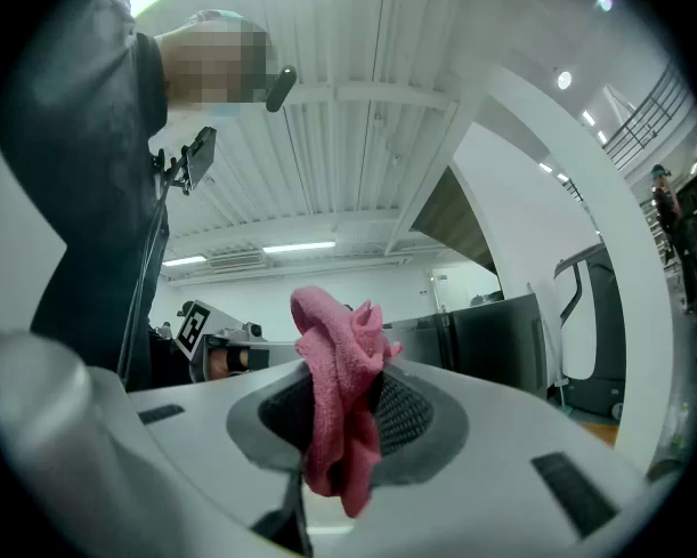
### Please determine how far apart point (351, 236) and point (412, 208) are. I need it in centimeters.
Approximately 134 cm

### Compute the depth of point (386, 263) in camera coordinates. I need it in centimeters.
Approximately 380 cm

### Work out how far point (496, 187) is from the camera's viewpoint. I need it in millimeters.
Approximately 1328 mm

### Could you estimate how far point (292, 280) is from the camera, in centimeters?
Approximately 382 cm

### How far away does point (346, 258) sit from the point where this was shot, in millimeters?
Approximately 3845 mm

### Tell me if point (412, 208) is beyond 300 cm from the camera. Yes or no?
No

